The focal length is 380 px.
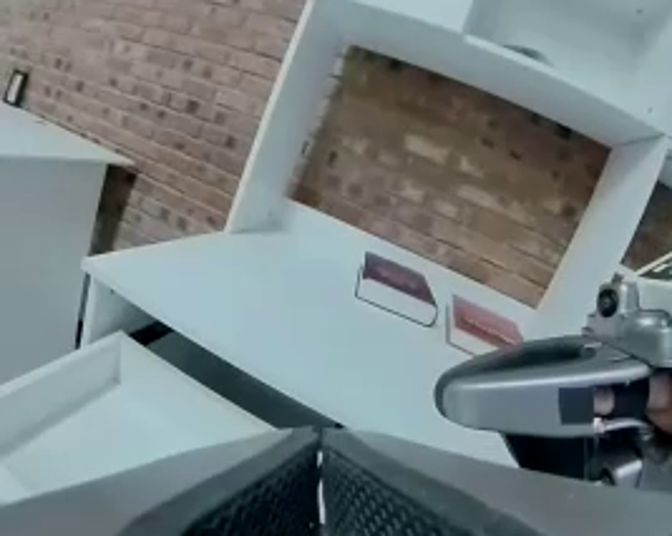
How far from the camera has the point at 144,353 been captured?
0.51 metres

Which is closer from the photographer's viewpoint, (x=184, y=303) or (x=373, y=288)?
(x=184, y=303)

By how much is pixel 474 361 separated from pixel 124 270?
1.429 ft

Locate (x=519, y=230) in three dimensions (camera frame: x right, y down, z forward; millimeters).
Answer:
(467, -93, 914)

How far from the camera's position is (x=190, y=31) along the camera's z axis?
1.01 metres

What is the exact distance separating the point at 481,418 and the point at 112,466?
449 mm

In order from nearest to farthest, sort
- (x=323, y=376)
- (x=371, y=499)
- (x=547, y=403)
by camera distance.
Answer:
(x=371, y=499), (x=547, y=403), (x=323, y=376)

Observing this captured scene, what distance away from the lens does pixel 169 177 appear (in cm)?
112.5

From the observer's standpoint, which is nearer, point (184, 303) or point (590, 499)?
point (590, 499)

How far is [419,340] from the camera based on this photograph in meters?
0.63

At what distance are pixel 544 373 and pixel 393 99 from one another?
0.90m

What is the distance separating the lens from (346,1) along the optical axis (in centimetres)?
61.1

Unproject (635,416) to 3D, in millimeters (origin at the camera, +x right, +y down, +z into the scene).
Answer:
(150, 76, 158)

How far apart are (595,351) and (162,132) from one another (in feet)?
4.08

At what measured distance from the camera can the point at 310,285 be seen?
67.4 cm

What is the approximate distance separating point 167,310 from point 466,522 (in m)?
0.42

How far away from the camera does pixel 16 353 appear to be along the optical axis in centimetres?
97.8

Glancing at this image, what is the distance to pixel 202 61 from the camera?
102.4cm

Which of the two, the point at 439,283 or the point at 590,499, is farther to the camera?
the point at 439,283

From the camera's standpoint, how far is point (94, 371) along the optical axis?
472 millimetres

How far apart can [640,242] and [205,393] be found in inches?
40.84

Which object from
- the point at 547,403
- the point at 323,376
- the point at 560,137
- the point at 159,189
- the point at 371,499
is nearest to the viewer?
the point at 371,499

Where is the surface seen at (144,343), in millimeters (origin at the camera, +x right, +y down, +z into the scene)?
(-334, 136, 619)
